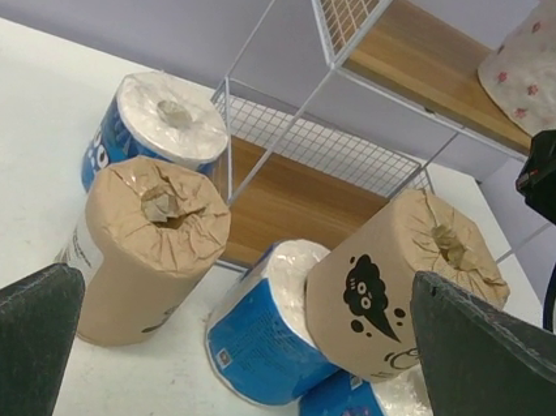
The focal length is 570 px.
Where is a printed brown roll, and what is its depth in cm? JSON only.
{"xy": [418, 237], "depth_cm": 37.2}
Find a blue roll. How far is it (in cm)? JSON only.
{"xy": [268, 361], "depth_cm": 44.6}
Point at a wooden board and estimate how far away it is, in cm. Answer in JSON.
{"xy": [295, 205], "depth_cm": 67.3}
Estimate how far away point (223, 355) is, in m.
0.474
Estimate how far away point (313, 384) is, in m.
0.467
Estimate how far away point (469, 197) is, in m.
0.960
